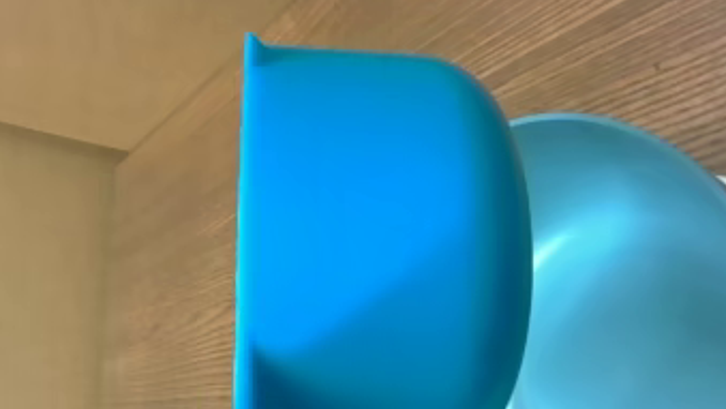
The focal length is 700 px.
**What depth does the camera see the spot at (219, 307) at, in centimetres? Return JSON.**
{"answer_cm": 62.0}

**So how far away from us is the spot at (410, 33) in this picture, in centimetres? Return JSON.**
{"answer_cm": 46.8}

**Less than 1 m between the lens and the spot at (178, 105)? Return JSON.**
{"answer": true}

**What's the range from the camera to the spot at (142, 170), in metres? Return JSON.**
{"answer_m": 0.855}

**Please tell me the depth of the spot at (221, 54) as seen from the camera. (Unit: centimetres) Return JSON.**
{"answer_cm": 68.0}

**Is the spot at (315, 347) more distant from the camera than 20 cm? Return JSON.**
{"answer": false}

